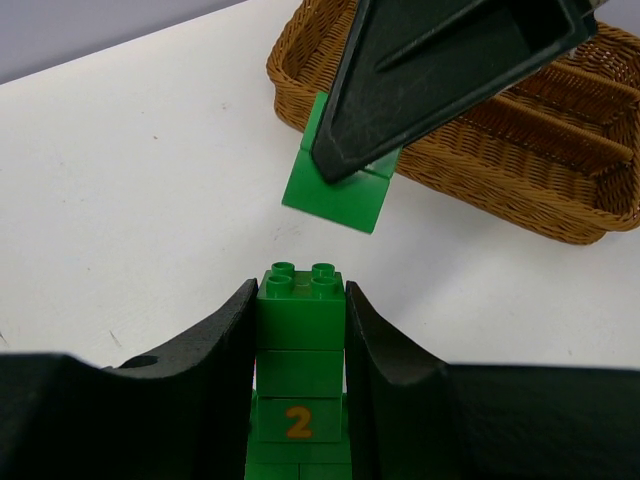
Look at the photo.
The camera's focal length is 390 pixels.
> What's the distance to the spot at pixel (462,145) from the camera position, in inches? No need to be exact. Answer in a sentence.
The distance from the camera to the spot at pixel (462,145) is 17 inches.
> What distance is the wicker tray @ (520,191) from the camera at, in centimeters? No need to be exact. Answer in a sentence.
The wicker tray @ (520,191) appears at a camera distance of 36 centimeters.
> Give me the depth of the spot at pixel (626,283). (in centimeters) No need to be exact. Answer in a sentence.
Along the camera's viewing axis, the spot at pixel (626,283) is 40 centimeters out.
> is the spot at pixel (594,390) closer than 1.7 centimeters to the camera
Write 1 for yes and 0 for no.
0
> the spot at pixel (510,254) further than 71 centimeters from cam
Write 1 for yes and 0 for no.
0
